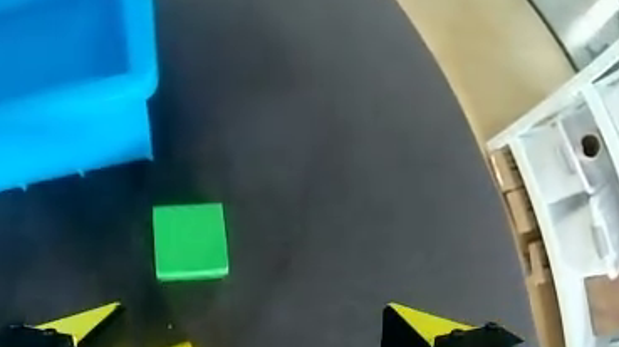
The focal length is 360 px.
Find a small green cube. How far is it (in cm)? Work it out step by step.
Location: (187, 232)
Edge pixels: (188, 205), (192, 278)
Size in the image = sqrt((192 - 188)**2 + (278 - 205)**2) = 73 px
Actual size ~ 3.1 cm
Depth = focal length * actual size / size in the image = 360 * 3.1 / 73 = 15.3 cm
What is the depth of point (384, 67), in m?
0.23
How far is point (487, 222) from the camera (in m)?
0.20
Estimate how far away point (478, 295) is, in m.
0.18
